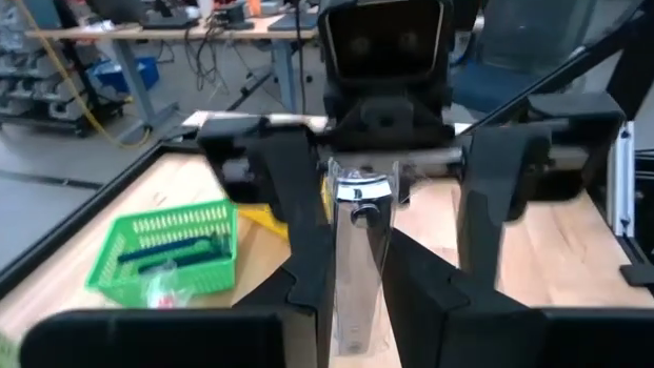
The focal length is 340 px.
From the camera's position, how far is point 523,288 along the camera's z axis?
375 millimetres

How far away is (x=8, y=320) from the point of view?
0.377 m

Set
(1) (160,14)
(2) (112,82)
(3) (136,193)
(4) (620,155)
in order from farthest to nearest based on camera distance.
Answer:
(2) (112,82)
(1) (160,14)
(3) (136,193)
(4) (620,155)

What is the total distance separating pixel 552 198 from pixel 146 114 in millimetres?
3126

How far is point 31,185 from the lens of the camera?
2.187m

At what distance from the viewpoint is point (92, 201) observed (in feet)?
1.697

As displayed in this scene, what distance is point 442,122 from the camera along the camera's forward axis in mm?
159

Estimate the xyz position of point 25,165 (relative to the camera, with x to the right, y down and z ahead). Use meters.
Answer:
(-2.134, -0.131, 2.386)

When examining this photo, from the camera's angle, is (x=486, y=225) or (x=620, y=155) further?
(x=620, y=155)

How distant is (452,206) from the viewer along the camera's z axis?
493mm

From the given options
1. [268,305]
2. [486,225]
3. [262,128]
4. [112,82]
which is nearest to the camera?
[268,305]

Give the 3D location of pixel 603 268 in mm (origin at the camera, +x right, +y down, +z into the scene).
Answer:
(321, 98, 391)

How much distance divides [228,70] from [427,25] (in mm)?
3743

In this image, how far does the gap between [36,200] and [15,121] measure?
113.6cm

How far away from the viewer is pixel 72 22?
213.9cm

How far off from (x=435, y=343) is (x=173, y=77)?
13.758 feet

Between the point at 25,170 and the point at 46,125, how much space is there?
1.535ft

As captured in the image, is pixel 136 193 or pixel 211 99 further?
pixel 211 99

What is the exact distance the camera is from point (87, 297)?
0.396 m

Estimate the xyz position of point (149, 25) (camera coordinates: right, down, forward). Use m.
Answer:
(-1.070, -0.953, 2.031)

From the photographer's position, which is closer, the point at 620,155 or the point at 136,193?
the point at 620,155

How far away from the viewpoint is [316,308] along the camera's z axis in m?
0.062

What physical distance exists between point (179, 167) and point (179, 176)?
29 mm
